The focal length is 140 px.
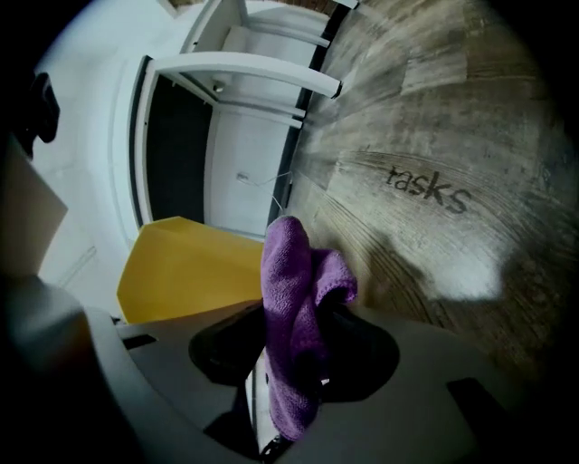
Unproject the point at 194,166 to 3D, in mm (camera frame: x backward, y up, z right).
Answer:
(-804, 491, -717)

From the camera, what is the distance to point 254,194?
1178mm

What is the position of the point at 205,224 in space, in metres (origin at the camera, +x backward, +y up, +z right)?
(-1.232, 0.098, -0.884)

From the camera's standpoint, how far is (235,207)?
1217mm

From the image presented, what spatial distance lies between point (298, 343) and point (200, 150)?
1.221m

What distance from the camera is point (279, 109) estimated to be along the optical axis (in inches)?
31.72

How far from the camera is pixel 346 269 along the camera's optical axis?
0.090 m

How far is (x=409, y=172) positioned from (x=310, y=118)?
0.830m

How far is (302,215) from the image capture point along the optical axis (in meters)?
0.495

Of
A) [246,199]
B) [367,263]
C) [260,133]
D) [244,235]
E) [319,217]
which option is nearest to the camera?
[367,263]

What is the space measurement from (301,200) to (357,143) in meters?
0.348

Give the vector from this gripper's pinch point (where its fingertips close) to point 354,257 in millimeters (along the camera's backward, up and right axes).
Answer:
(-83, 18, 95)

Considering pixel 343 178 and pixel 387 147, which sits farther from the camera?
pixel 343 178

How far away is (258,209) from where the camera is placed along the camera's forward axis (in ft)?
4.142

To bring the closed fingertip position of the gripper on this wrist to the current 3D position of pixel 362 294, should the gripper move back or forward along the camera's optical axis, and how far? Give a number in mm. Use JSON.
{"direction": "forward", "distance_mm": 52}

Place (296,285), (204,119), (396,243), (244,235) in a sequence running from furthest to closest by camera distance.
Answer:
(244,235), (204,119), (396,243), (296,285)

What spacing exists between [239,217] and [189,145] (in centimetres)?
75.5

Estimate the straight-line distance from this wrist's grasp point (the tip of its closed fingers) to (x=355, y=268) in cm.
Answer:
12.2

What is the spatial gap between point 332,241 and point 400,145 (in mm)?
191

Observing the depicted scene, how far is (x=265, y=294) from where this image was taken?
0.291ft

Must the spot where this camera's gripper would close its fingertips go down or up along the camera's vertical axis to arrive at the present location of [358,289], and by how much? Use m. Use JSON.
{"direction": "down", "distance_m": 0.022}

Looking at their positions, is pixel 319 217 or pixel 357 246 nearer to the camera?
pixel 357 246

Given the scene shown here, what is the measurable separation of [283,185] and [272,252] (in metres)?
1.156

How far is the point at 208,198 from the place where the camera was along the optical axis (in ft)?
3.673

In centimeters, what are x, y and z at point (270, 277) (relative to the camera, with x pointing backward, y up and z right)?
(-9.1, -3.0, -1.6)

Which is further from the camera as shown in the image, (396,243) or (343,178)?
(343,178)

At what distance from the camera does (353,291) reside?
8.2 centimetres
